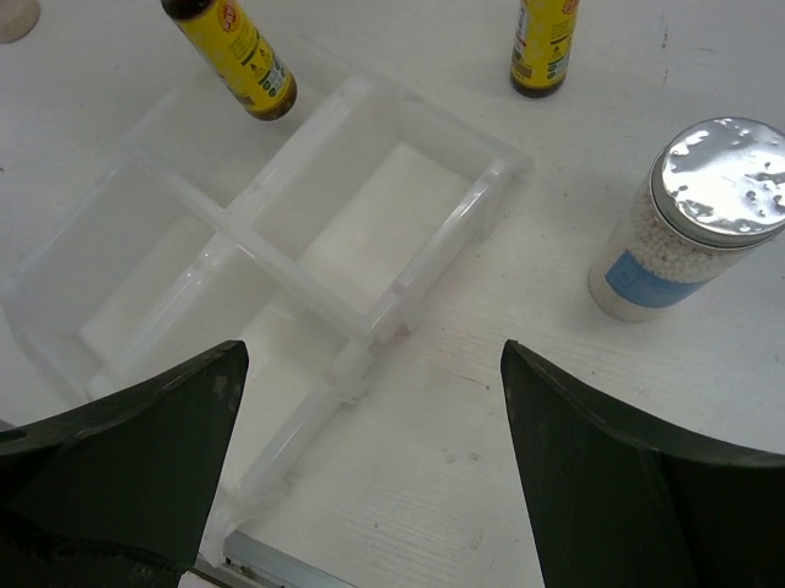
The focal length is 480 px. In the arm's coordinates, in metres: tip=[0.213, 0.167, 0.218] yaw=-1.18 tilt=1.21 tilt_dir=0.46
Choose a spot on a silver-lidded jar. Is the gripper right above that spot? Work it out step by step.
Silver-lidded jar: at (709, 201)
Going straight down, the gripper lands at: (438, 412)
Error right in the image ≈ 0.130 m
Error up in the image ≈ 0.072 m
Image right, in the arm's axes = (cos(yaw), sin(yaw)) = (cos(-1.18), sin(-1.18)) = (0.381, -0.925)
Image up, in the arm's axes = (-sin(yaw), cos(yaw)) = (0.925, 0.381)
Move = error right × image right + error up × image up = 0.130 × (0.381, -0.925) + 0.072 × (0.925, 0.381) = (0.116, -0.093) m
Target = tip + move = (0.213, 0.167) + (0.116, -0.093) = (0.329, 0.074) m
Length of the move = √(0.116² + (-0.093)²) = 0.149 m
Lined up (within 0.02 m)? 0.149 ≥ 0.02, so no
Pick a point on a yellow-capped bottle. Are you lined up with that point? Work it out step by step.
Yellow-capped bottle: at (216, 25)
Going straight down, the gripper lands at: (438, 412)
Error right in the image ≈ -0.113 m
Error up in the image ≈ 0.215 m
Image right, in the arm's axes = (cos(yaw), sin(yaw)) = (cos(-1.18), sin(-1.18)) = (0.381, -0.925)
Image up, in the arm's axes = (-sin(yaw), cos(yaw)) = (0.925, 0.381)
Move = error right × image right + error up × image up = -0.113 × (0.381, -0.925) + 0.215 × (0.925, 0.381) = (0.156, 0.186) m
Target = tip + move = (0.213, 0.167) + (0.156, 0.186) = (0.369, 0.353) m
Length of the move = √(0.156² + 0.186²) = 0.243 m
Lined up (within 0.02 m)? 0.243 ≥ 0.02, so no
